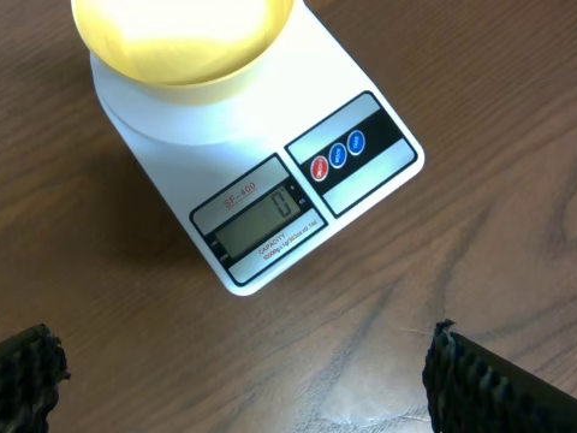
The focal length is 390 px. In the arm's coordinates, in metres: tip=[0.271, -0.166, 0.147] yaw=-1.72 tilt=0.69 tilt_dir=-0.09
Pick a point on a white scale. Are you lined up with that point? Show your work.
White scale: pixel (269, 162)
Spot straight below the gripper: (257, 327)
Gap right in the image ≈ 0.007 m
Gap up in the image ≈ 0.099 m
Image right, in the arm's axes = (cos(yaw), sin(yaw)) = (cos(-1.72), sin(-1.72)) = (-0.149, -0.989)
Image up, in the arm's axes = (-sin(yaw), cos(yaw)) = (0.989, -0.149)
Move = gap right * image right + gap up * image up = 0.007 * (-0.149, -0.989) + 0.099 * (0.989, -0.149) = (0.097, -0.022) m
New position = tip + move = (0.271, -0.166) + (0.097, -0.022) = (0.368, -0.188) m
Length of the move = sqrt(0.097^2 + (-0.022)^2) = 0.099 m
Lined up (within 0.02 m)? 0.099 >= 0.02, so no
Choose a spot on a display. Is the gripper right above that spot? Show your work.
Display: pixel (274, 211)
Spot straight below the gripper: (257, 327)
Gap right in the image ≈ 0.011 m
Gap up in the image ≈ 0.069 m
Image right, in the arm's axes = (cos(yaw), sin(yaw)) = (cos(-1.72), sin(-1.72)) = (-0.149, -0.989)
Image up, in the arm's axes = (-sin(yaw), cos(yaw)) = (0.989, -0.149)
Move = gap right * image right + gap up * image up = 0.011 * (-0.149, -0.989) + 0.069 * (0.989, -0.149) = (0.067, -0.021) m
New position = tip + move = (0.271, -0.166) + (0.067, -0.021) = (0.338, -0.187) m
Length of the move = sqrt(0.067^2 + (-0.021)^2) = 0.070 m
Lined up (within 0.02 m)? 0.070 >= 0.02, so no
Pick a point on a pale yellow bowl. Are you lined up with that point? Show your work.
Pale yellow bowl: pixel (180, 46)
Spot straight below the gripper: (257, 327)
Gap right in the image ≈ -0.046 m
Gap up in the image ≈ 0.167 m
Image right, in the arm's axes = (cos(yaw), sin(yaw)) = (cos(-1.72), sin(-1.72)) = (-0.149, -0.989)
Image up, in the arm's axes = (-sin(yaw), cos(yaw)) = (0.989, -0.149)
Move = gap right * image right + gap up * image up = -0.046 * (-0.149, -0.989) + 0.167 * (0.989, -0.149) = (0.172, 0.021) m
New position = tip + move = (0.271, -0.166) + (0.172, 0.021) = (0.443, -0.145) m
Length of the move = sqrt(0.172^2 + 0.021^2) = 0.173 m
Lined up (within 0.02 m)? 0.173 >= 0.02, so no
